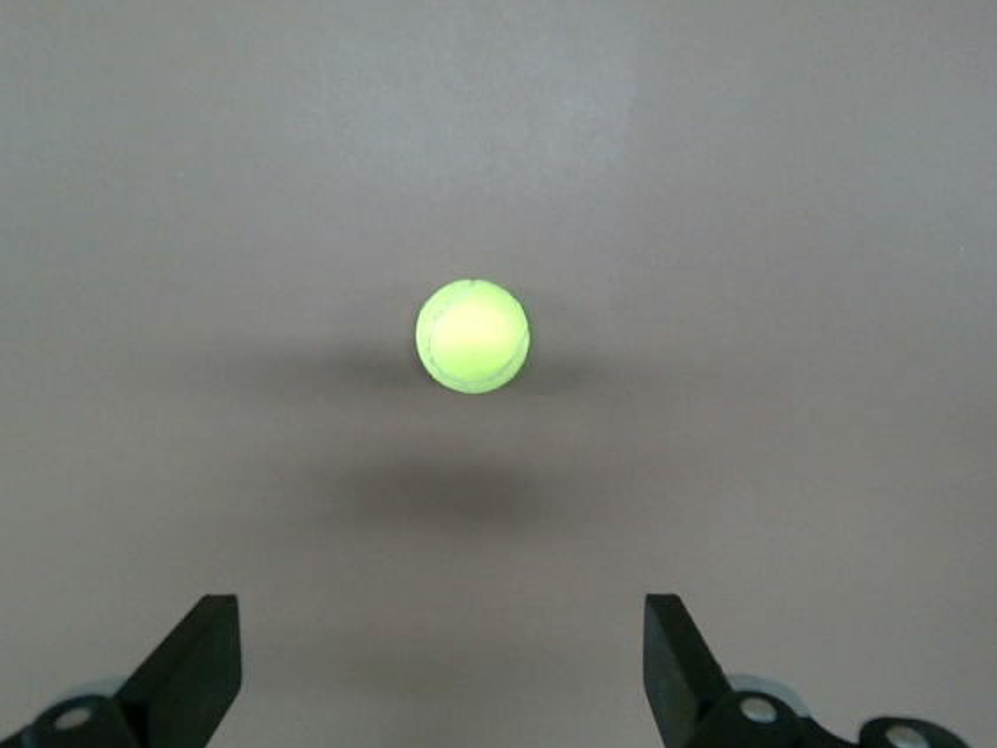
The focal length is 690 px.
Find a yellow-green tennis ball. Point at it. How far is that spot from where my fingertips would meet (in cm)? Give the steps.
Where the fingertips would meet: pixel (444, 606), depth: about 16.4 cm
Yellow-green tennis ball: pixel (471, 330), depth: about 38.1 cm
Forward = object depth - fingertip depth = 38.1 - 16.4 = 21.7 cm
Right of the fingertips: about 0.2 cm
Down from the fingertips: about -7.1 cm
Straight-line distance = sqrt(forward^2 + right^2 + down^2) = sqrt(21.7^2 + 0.2^2 + (-7.1)^2) = 22.8 cm
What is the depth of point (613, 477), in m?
0.448
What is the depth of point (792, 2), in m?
0.400
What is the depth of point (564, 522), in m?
0.453
